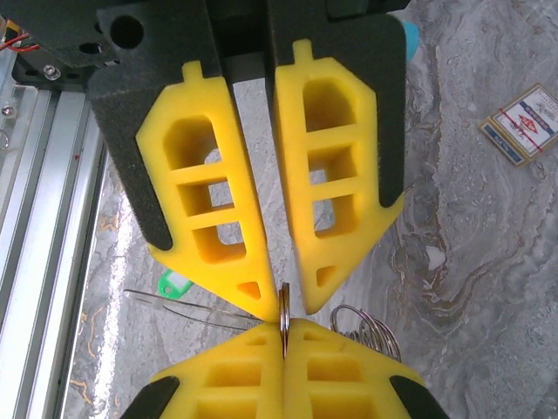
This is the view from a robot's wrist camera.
Query: Would moving the green-headed key at <172, 285> rightward in the camera view bring it horizontally closer to the red-and-white card at <521, 124>?
Result: yes
Query: Listing them left to right as the camera sees them, which should I name first, the red-and-white card at <521, 124> or the green-headed key at <172, 285>?
Result: the green-headed key
